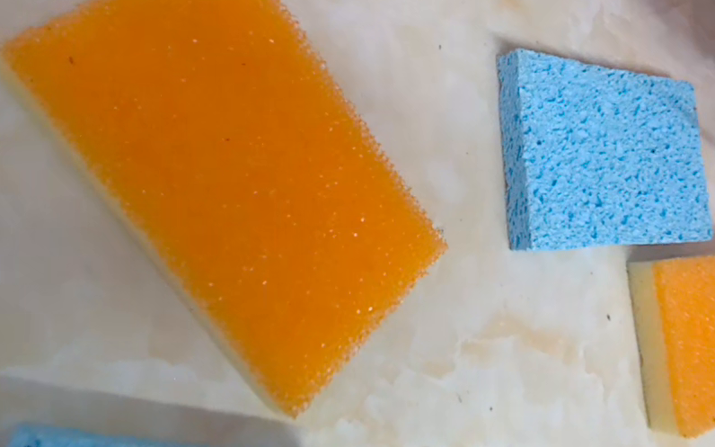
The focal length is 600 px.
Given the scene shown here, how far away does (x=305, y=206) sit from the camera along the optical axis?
181 millimetres

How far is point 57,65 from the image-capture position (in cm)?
15.7

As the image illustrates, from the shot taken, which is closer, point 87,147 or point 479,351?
point 87,147

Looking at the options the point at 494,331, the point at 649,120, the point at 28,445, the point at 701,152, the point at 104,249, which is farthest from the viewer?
the point at 701,152

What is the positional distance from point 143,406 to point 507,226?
13.7cm

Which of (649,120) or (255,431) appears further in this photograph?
(649,120)

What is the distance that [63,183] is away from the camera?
0.570 feet

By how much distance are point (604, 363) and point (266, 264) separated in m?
0.159

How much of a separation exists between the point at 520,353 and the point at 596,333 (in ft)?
0.144

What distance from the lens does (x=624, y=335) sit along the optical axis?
0.260 m

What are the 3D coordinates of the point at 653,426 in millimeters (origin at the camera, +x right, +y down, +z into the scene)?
(132, 84, 258)

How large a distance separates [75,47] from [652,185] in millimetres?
227

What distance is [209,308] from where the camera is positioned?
0.169 meters

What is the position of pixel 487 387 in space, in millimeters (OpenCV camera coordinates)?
(50, 56, 226)

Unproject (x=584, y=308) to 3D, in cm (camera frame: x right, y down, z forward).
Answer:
(9.8, 3.4, 25.0)

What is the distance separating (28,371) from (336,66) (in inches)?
4.72

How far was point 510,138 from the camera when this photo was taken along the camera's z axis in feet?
0.766

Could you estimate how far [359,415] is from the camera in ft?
0.668

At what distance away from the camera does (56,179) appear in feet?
0.568

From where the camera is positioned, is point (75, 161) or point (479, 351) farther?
point (479, 351)

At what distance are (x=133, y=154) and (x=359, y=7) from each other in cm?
9.7

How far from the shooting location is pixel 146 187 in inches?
6.44

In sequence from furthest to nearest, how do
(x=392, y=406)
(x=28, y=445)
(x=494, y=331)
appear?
(x=494, y=331)
(x=392, y=406)
(x=28, y=445)
